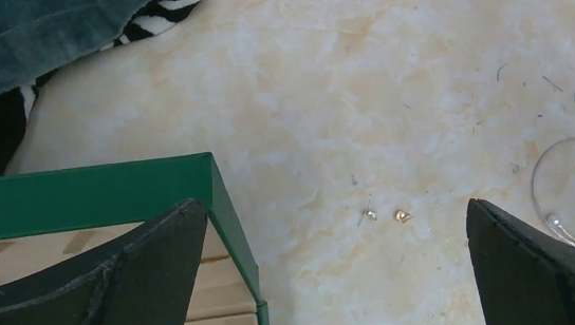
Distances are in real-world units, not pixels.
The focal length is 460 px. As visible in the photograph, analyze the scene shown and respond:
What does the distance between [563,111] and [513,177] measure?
0.090 metres

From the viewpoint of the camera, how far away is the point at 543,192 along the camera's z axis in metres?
0.406

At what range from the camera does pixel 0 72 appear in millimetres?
383

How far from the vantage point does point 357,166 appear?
42.0 centimetres

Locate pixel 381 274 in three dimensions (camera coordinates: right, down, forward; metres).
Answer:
(0.082, 0.098, 0.395)

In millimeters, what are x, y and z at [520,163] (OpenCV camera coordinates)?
(222, 1, 414)

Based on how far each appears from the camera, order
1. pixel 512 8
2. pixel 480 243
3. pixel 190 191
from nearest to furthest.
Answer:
pixel 480 243
pixel 190 191
pixel 512 8

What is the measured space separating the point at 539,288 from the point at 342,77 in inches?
14.48

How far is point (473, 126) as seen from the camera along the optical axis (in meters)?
0.425

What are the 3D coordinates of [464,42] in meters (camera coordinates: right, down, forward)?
(0.180, -0.122, 0.447)

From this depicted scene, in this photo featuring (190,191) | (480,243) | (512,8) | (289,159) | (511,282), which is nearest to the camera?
(511,282)

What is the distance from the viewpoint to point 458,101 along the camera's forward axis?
43.2 cm

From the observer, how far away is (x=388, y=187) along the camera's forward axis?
41.4cm

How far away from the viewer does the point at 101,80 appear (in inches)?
17.76

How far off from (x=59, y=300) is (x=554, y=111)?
0.465 metres

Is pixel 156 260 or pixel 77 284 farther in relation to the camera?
pixel 156 260

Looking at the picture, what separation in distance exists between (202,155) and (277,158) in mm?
223

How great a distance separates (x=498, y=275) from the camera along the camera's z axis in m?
0.116

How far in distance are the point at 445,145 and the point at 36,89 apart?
38.9 centimetres

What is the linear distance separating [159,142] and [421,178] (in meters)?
0.244

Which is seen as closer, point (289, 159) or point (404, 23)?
point (289, 159)

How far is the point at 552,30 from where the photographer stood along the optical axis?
0.447 metres

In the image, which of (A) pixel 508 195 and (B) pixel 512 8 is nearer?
(A) pixel 508 195
